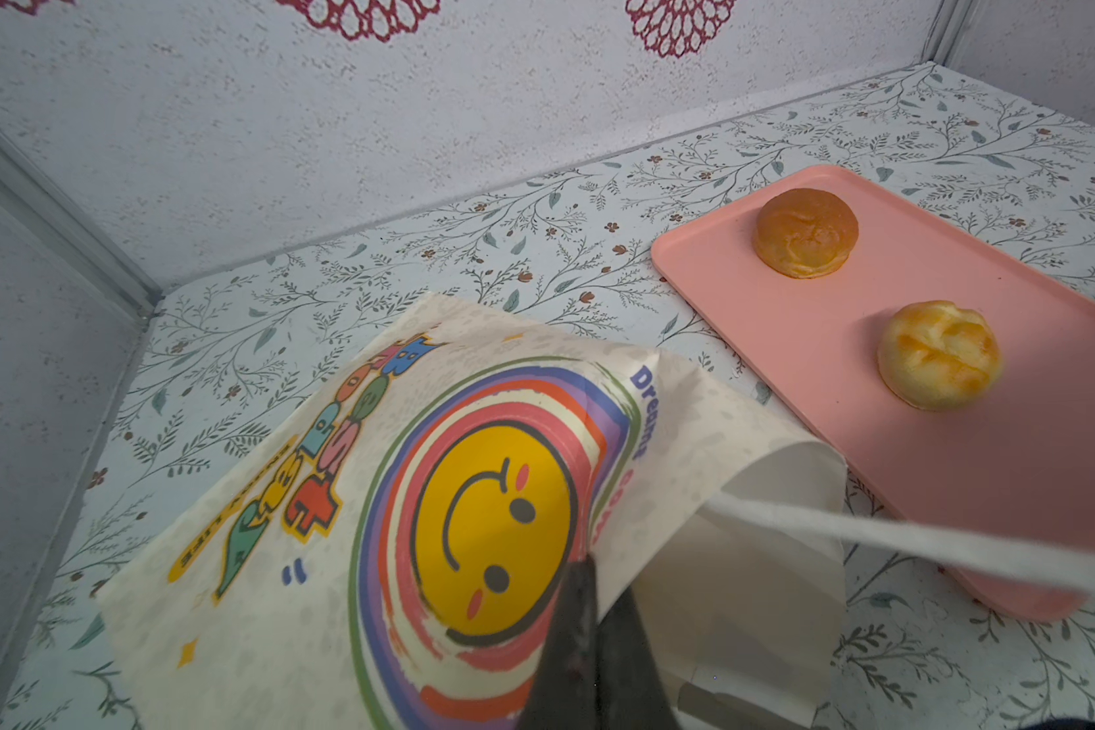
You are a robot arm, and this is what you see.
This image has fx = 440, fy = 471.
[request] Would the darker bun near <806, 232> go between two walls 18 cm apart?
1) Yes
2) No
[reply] 1
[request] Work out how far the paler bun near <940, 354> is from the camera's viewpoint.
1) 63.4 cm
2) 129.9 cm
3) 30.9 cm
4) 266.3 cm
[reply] 3
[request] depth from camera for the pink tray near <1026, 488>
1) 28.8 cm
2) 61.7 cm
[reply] 1
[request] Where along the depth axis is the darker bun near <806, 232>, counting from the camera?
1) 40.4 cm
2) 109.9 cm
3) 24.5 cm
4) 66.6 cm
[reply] 1
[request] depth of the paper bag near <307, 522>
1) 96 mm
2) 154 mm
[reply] 2
